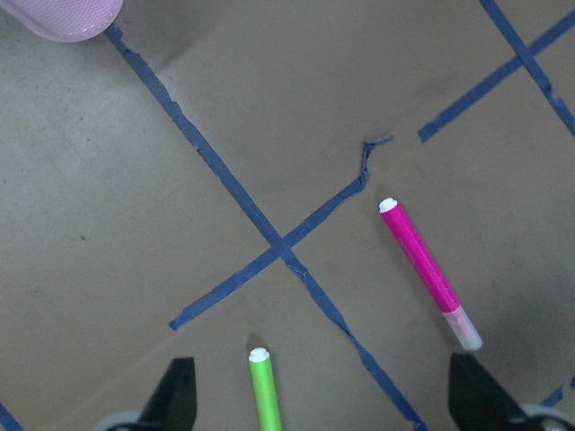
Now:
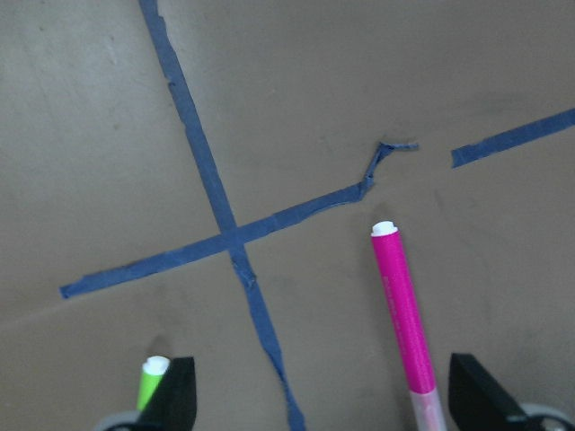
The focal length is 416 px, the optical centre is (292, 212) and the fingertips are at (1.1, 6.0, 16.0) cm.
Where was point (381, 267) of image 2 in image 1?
[394, 232]
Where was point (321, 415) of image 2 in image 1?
[385, 351]
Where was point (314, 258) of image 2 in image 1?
[344, 241]
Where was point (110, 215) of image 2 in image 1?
[187, 259]
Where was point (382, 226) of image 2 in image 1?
[385, 203]
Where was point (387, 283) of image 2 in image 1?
[402, 242]
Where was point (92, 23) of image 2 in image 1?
[126, 123]
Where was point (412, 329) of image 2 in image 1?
[430, 268]
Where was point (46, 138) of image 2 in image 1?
[121, 219]
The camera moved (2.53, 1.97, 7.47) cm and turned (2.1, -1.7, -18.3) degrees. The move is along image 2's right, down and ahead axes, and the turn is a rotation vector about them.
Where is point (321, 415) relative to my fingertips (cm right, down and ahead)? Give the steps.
Match in image 1: (385, 351)
Lens distortion: small
With the camera's turn undone = (385, 351) rotated by (-2.1, 1.7, 18.3) degrees = (347, 393)
Disparity in x = 347 - 321 = 26 px
Pixels from centre = 347 - 292 = 55 px
Depth = (focal length · move right - pixels from centre · move ahead) / disparity = (416 · 2.53 - 55 · 7.47) / 26 = (1052.48 - 410.85) / 26 = 641.63 / 26 = 24.7 cm
Right of the camera = (x - centre x) · depth / focal length = (321 - 292) · 24.7 / 416 = 1.7 cm
Down from the camera = (y - centre y) · depth / focal length = (415 - 212) · 24.7 / 416 = 12.1 cm
From the fingertips = (right, down, depth) - fingertips = (1.7, 12.1, 24.7) - (1.1, 6.0, 16.0) = (0.6, 6.1, 8.7) cm
Would the fingertips close on that exact spot? no
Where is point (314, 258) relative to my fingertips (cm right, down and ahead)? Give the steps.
Match in image 1: (344, 241)
Lens distortion: small
With the camera's turn undone = (344, 241) rotated by (-2.1, 1.7, 18.3) degrees = (342, 273)
Disparity in x = 342 - 314 = 28 px
Pixels from centre = 342 - 292 = 50 px
Depth = (focal length · move right - pixels from centre · move ahead) / disparity = (416 · 2.53 - 50 · 7.47) / 28 = (1052.48 - 373.5) / 28 = 678.98 / 28 = 24.2 cm
Right of the camera = (x - centre x) · depth / focal length = (314 - 292) · 24.2 / 416 = 1.3 cm
Down from the camera = (y - centre y) · depth / focal length = (258 - 212) · 24.2 / 416 = 2.7 cm
From the fingertips = (right, down, depth) - fingertips = (1.3, 2.7, 24.2) - (1.1, 6.0, 16.0) = (0.2, -3.3, 8.2) cm
Would the fingertips close on that exact spot? no
